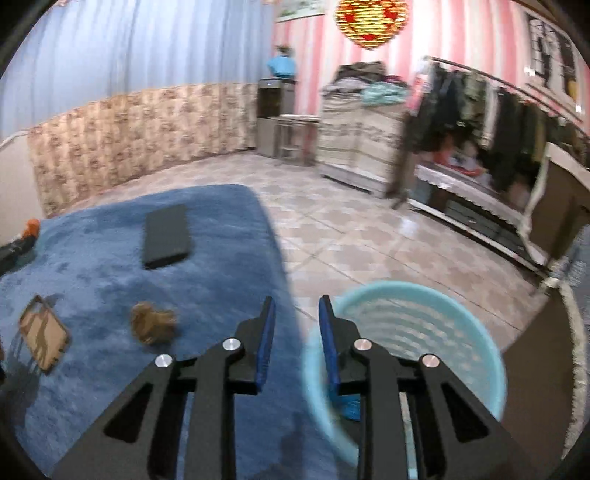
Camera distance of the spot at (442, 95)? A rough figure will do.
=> It's 44 inches away.
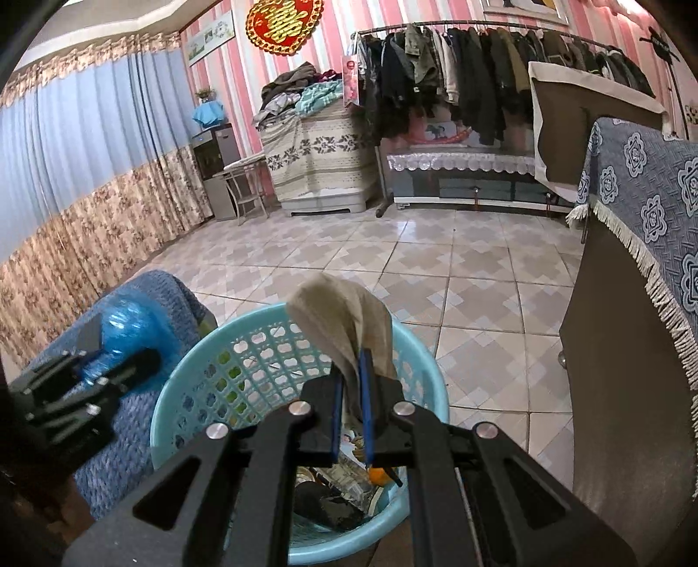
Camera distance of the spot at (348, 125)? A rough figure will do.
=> It's 62 inches away.
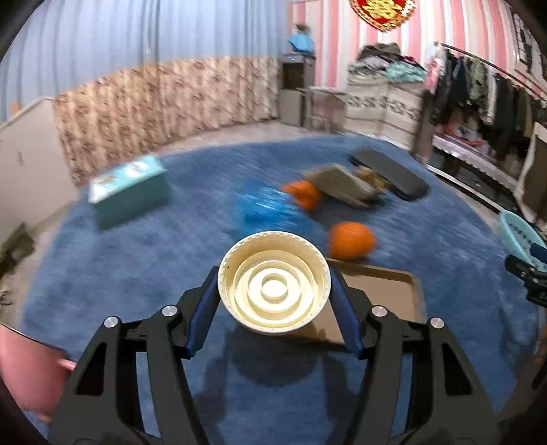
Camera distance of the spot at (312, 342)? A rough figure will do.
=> It's 5 inches away.
